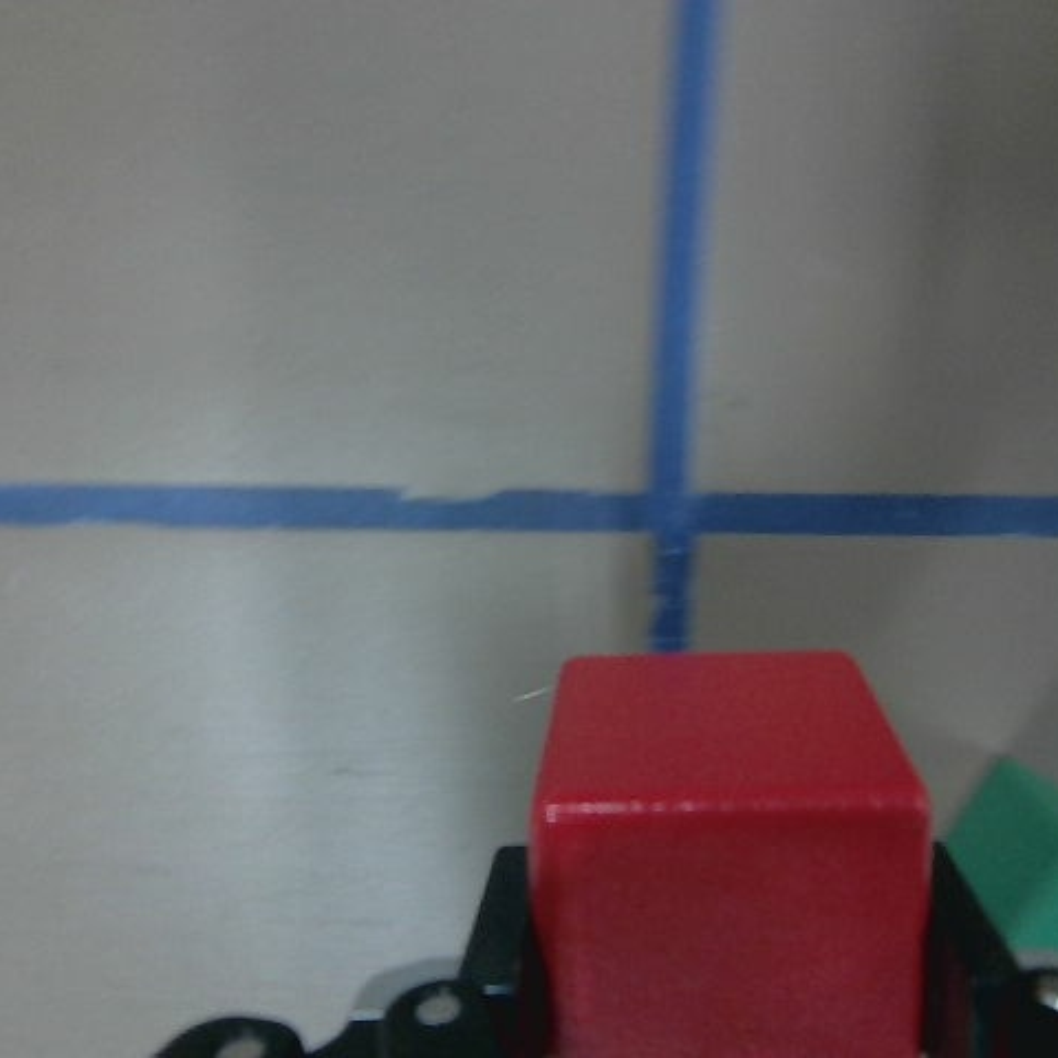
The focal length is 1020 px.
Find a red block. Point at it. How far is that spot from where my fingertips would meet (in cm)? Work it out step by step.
Where the fingertips would meet: pixel (715, 899), depth ≈ 16.0 cm
Red block: pixel (730, 810), depth ≈ 12.6 cm
Ahead = object depth - fingertip depth = 12.6 - 16.0 = -3.4 cm
Right of the fingertips ≈ -0.1 cm
Down from the fingertips ≈ -2.3 cm
Total distance = √(ahead² + right² + down²) = √((-3.4)² + (-0.1)² + (-2.3)²) = 4.1 cm
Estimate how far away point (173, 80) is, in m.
0.22
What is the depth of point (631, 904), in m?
0.13
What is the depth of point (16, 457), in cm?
23.9
